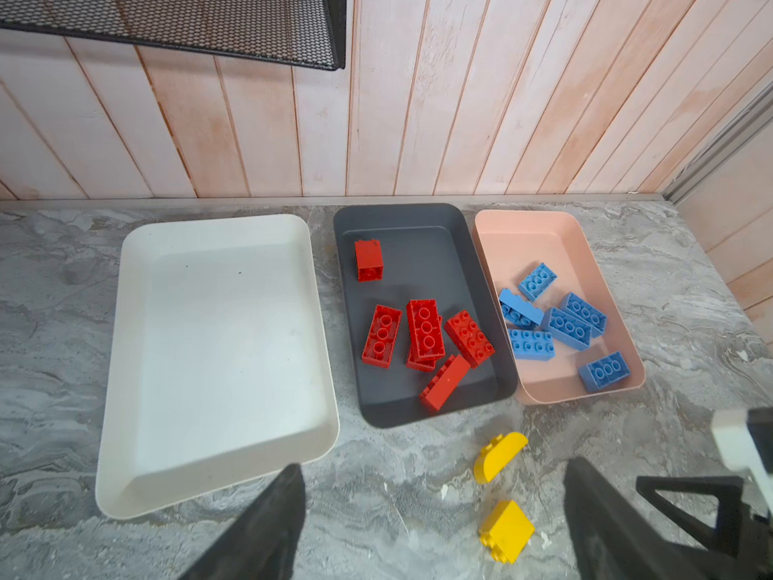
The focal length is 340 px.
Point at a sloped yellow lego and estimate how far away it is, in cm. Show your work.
Location: (507, 445)
Edge pixels: (474, 476), (517, 432)
Apparent span = √((517 - 474)² + (476 - 432)²) = 62 px
Actual span ≈ 6.3 cm
Depth = focal length × actual span / apparent span = 340 × 6.3 / 62 = 34.5 cm
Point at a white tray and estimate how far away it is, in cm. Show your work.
Location: (219, 394)
Edge pixels: (180, 222), (221, 487)
Apparent span = √((221 - 180)² + (487 - 222)²) = 268 px
Actual span ≈ 26.8 cm
Depth = focal length × actual span / apparent span = 340 × 26.8 / 268 = 34.0 cm
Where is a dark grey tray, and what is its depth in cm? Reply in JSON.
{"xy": [432, 267], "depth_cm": 49.0}
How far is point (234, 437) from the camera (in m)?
0.336
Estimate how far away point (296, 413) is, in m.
0.360
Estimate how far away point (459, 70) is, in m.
0.433
